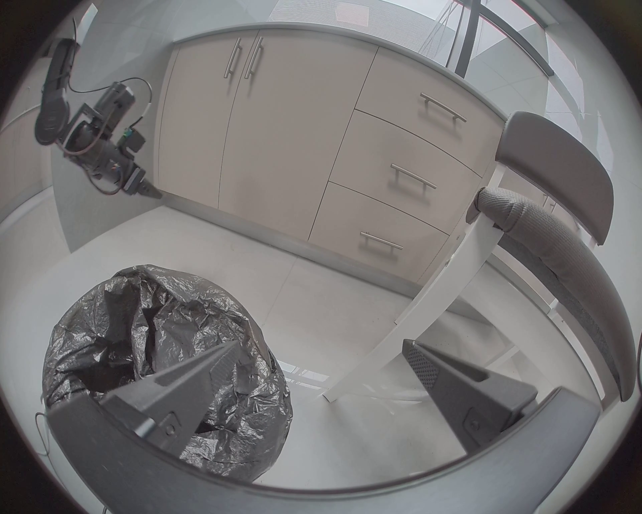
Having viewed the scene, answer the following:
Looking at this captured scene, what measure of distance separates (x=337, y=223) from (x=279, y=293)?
11.48 inches

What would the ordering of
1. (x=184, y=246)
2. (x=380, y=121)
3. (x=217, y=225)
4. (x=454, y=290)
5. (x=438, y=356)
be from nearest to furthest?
1. (x=438, y=356)
2. (x=454, y=290)
3. (x=380, y=121)
4. (x=184, y=246)
5. (x=217, y=225)

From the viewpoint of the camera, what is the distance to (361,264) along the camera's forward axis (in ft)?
2.27

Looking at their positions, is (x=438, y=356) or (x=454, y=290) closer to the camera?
(x=438, y=356)

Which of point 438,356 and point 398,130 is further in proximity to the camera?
point 398,130

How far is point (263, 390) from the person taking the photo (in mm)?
107

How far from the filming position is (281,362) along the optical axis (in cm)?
35.2

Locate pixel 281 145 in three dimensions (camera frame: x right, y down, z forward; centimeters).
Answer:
(-11.7, -33.5, 46.0)

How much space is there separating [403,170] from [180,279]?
1.738ft

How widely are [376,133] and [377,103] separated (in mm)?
88

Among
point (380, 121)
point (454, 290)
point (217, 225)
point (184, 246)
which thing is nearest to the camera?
point (454, 290)

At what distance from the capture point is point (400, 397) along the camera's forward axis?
13.65 inches

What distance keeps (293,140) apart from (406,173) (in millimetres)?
339

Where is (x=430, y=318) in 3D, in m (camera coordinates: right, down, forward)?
(0.111, 0.062, 0.153)

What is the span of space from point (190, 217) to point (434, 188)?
97.0 cm

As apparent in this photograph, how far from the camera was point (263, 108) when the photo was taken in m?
0.41

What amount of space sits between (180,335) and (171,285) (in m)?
0.05

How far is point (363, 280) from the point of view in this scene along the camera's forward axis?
730 mm

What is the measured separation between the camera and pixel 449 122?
34.3 cm

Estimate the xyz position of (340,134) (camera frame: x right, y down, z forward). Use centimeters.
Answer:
(5.6, -34.2, 42.3)

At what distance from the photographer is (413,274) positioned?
610 millimetres

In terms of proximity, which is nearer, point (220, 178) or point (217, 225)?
point (220, 178)

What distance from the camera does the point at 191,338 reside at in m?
0.12
